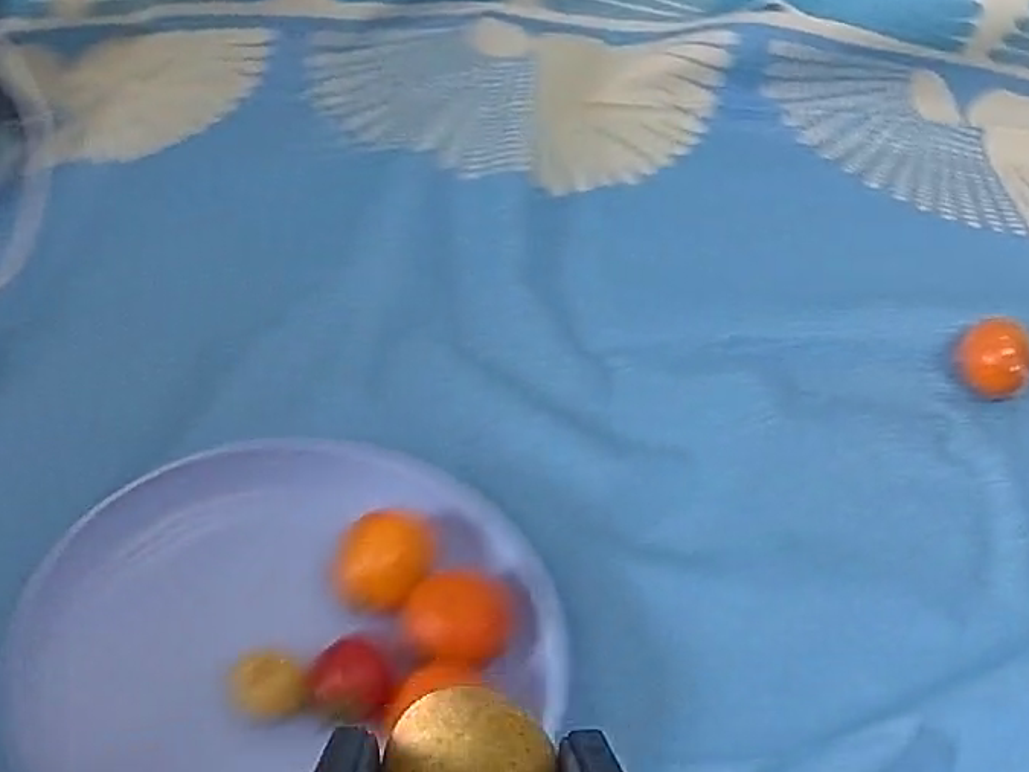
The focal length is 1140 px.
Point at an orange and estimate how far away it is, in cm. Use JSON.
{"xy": [392, 545], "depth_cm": 40.9}
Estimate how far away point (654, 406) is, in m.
0.497
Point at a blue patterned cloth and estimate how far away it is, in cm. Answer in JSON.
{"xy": [645, 235], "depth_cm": 57.0}
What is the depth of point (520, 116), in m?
0.607
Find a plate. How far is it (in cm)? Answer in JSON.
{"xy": [197, 566], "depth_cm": 42.4}
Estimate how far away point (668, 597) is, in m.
0.434
